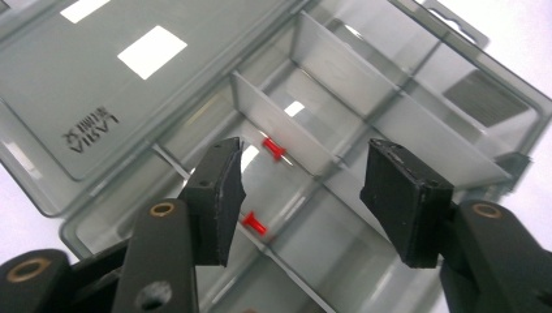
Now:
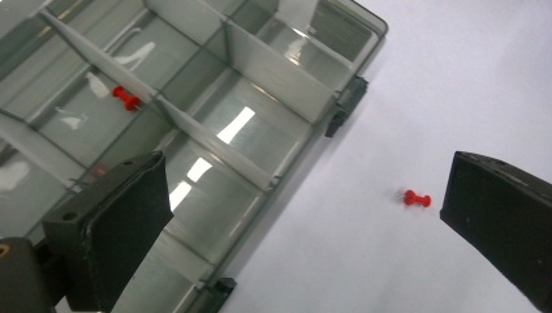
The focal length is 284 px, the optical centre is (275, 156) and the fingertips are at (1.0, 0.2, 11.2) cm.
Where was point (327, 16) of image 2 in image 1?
[477, 85]
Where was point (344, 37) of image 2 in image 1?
[489, 105]
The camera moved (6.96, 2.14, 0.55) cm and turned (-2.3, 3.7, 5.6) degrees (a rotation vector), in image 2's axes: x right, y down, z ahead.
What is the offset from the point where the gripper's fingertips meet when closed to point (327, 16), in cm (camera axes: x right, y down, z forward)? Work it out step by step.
In image 1: (477, 85)
Lens distortion: small
Corrected for the turn = (477, 85) rotated by (2.3, -3.7, -5.6) degrees = (445, 58)
Shift in x = 445 - 327 = 118 px
Pixels from centre = 445 - 275 = 170 px
Depth = (focal length · move right - pixels from centre · move ahead) / shift = (284 · 6.96 - 170 · 0.55) / 118 = (1976.64 - 93.5) / 118 = 1883.14 / 118 = 16.0 cm
Right of the camera = (x - centre x) · depth / focal length = (327 - 275) · 16.0 / 284 = 2.9 cm
Down from the camera = (y - centre y) · depth / focal length = (16 - 156) · 16.0 / 284 = -7.9 cm
Offset = (right, down, depth) - fingertips = (2.9, -7.9, 16.0) - (1.0, 0.2, 11.2) = (1.9, -8.1, 4.8) cm
Would the fingertips close on that exact spot? no
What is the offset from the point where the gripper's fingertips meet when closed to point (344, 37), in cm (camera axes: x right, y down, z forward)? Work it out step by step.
In image 1: (489, 105)
Lens distortion: small
Corrected for the turn = (489, 105) rotated by (2.3, -3.7, -5.6) degrees = (457, 77)
Shift in x = 457 - 344 = 113 px
Pixels from centre = 457 - 275 = 182 px
Depth = (focal length · move right - pixels from centre · move ahead) / shift = (284 · 6.96 - 182 · 0.55) / 113 = (1976.64 - 100.1) / 113 = 1876.54 / 113 = 16.6 cm
Right of the camera = (x - centre x) · depth / focal length = (344 - 275) · 16.6 / 284 = 4.0 cm
Down from the camera = (y - centre y) · depth / focal length = (37 - 156) · 16.6 / 284 = -7.0 cm
Offset = (right, down, depth) - fingertips = (4.0, -7.0, 16.6) - (1.0, 0.2, 11.2) = (3.0, -7.2, 5.4) cm
Would the fingertips close on that exact spot? no
